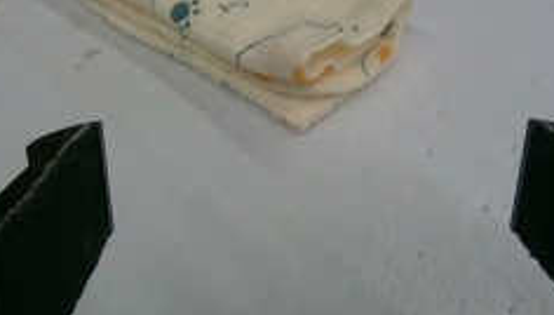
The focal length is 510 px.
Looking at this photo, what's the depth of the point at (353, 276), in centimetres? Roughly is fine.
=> 16 cm.
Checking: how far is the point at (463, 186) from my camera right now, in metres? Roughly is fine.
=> 0.17 m.
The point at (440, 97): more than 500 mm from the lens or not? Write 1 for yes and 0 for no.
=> 0
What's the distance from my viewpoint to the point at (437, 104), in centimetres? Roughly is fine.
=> 20 cm.
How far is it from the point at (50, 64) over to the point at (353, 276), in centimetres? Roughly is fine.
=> 18 cm.
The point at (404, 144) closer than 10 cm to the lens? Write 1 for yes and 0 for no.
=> 0
